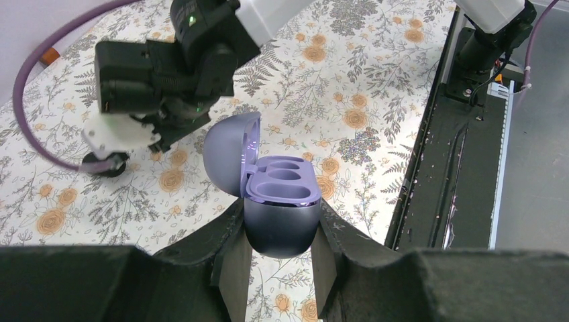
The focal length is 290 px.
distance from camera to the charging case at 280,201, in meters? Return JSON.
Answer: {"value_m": 0.093}
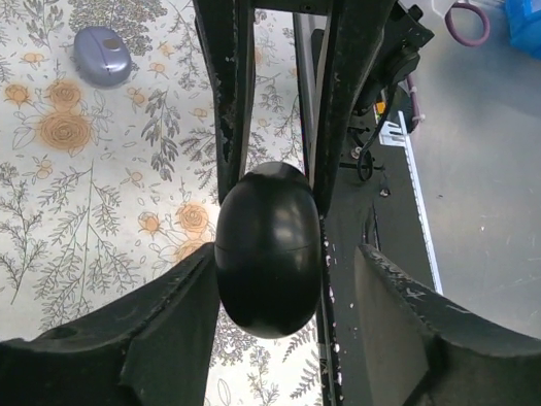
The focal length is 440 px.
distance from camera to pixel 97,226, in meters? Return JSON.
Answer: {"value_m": 0.384}
